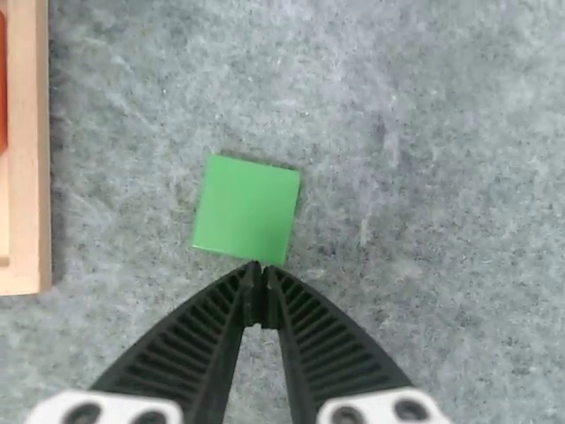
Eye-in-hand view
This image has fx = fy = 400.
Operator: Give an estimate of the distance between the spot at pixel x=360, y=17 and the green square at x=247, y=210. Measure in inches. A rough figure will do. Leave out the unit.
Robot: 4
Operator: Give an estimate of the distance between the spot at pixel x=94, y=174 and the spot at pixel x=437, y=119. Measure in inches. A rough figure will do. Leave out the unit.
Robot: 5
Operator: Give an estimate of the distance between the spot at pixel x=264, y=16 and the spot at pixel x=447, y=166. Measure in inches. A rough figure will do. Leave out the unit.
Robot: 4
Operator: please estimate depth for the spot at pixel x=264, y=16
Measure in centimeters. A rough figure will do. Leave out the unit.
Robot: 16
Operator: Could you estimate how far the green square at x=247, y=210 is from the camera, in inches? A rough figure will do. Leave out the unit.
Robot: 6
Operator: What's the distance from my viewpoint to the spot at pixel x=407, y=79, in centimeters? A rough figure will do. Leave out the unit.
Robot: 16
